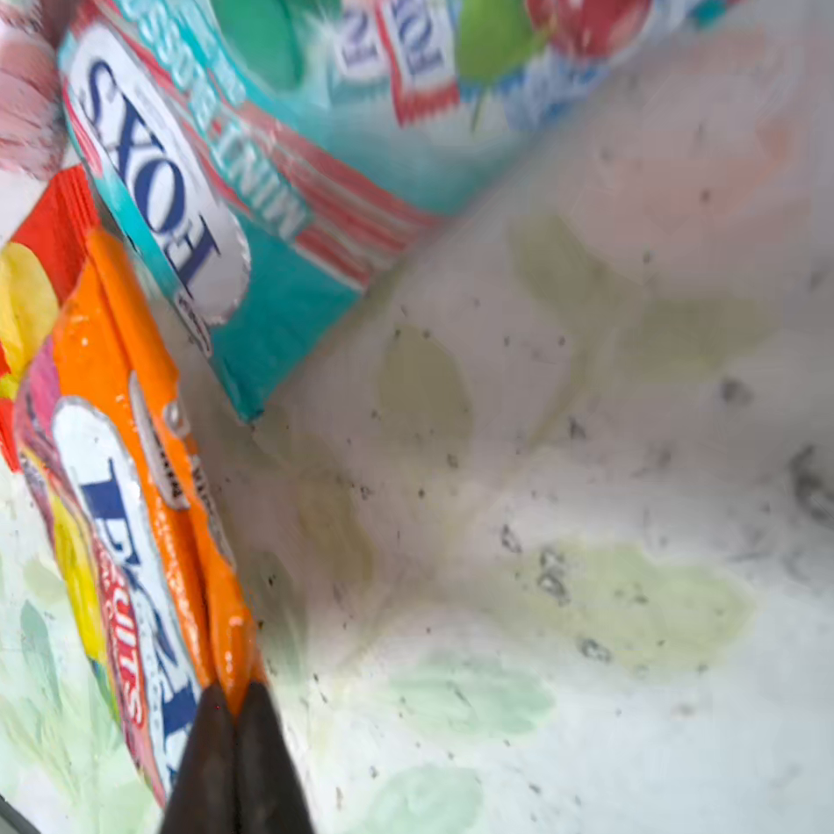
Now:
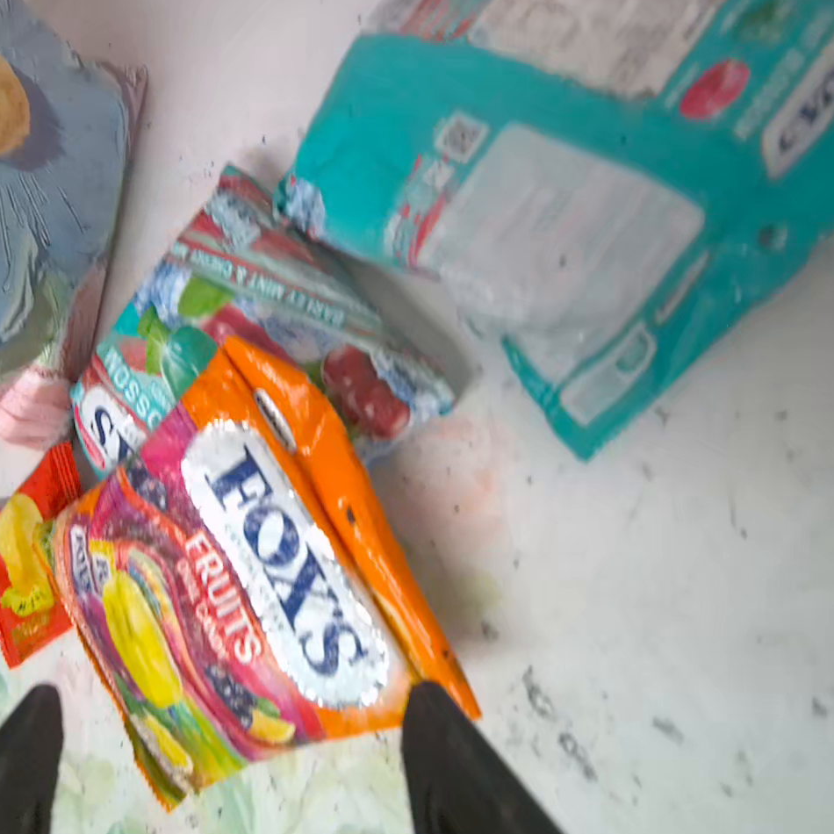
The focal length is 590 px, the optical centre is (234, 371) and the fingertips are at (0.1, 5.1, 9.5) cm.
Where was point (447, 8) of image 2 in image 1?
out of view
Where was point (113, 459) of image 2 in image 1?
[112, 146]
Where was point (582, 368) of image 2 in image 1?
out of view
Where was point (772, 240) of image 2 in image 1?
out of view
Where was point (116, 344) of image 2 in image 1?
out of view
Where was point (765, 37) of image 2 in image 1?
out of view
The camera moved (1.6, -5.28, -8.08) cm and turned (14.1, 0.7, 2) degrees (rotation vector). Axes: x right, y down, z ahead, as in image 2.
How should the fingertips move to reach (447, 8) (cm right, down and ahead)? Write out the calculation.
Same point in image 1: out of view, so can't triangulate
Depth ≈ 20.1 cm
Right of the camera ≈ 7.3 cm
Down from the camera ≈ -11.6 cm
From the fingertips = (right, down, depth) − fingertips = (7.3, -11.6, 20.1) − (0.1, 5.1, 9.5) = (7.2, -16.7, 10.6) cm
Is that point where the fingertips would close? no
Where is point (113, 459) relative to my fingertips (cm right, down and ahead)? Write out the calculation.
Same point in image 1: (112, 146)
Lens distortion: small, but non-square pixels can throw off triangulation
Depth ≈ 27.4 cm
Right of the camera ≈ -5.6 cm
Down from the camera ≈ 3.8 cm
From the fingertips = (right, down, depth) − fingertips = (-5.6, 3.8, 27.4) − (0.1, 5.1, 9.5) = (-5.7, -1.3, 17.9) cm
Is that point where the fingertips would close? no
